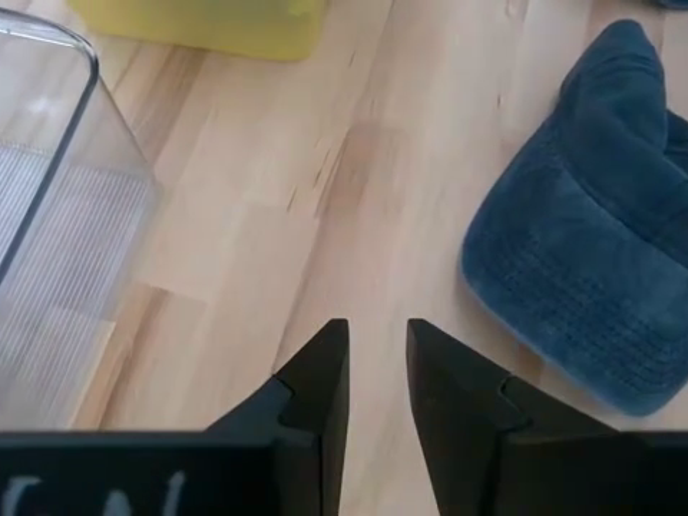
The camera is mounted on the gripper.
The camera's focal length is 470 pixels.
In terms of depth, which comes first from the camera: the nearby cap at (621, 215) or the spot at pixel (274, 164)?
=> the nearby cap at (621, 215)
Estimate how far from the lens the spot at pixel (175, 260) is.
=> 27 centimeters
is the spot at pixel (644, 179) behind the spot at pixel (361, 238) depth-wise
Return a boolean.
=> false
